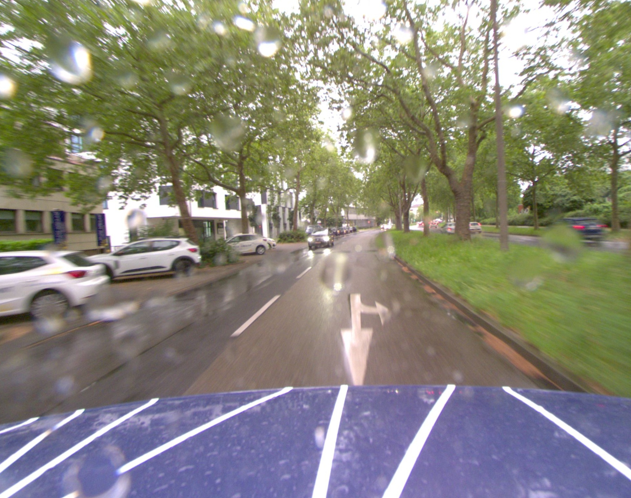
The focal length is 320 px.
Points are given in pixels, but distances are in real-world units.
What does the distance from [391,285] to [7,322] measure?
8255 millimetres

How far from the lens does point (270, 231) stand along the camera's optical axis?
5993 cm

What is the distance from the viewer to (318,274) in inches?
456

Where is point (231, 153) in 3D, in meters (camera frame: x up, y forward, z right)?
(5.86, 19.54, -5.02)

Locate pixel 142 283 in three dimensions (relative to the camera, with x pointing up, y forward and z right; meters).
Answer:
(-1.24, 12.46, -6.27)

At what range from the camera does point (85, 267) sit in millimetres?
7958

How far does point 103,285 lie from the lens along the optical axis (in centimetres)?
834

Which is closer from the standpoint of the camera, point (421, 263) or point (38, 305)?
point (38, 305)

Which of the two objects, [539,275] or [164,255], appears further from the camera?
[164,255]

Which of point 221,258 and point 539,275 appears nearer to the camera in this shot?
point 539,275

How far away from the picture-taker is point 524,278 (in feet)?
21.2

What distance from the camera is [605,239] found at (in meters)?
16.5

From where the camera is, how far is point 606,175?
24.9 meters

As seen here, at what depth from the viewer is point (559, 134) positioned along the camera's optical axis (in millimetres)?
19418

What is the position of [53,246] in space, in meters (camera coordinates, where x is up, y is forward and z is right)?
(0.23, 17.82, -13.38)

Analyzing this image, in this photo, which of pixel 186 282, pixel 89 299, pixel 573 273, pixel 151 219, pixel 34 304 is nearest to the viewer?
pixel 573 273

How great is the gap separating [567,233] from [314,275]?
18.0 m

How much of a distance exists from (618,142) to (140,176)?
3207cm

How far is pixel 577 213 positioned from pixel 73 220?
48.9m

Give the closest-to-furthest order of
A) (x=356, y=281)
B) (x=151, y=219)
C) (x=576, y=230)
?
(x=356, y=281) → (x=576, y=230) → (x=151, y=219)

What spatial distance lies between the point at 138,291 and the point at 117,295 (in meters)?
0.57

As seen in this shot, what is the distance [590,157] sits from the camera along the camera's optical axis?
2511cm

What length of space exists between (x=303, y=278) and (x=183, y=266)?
15.9 ft
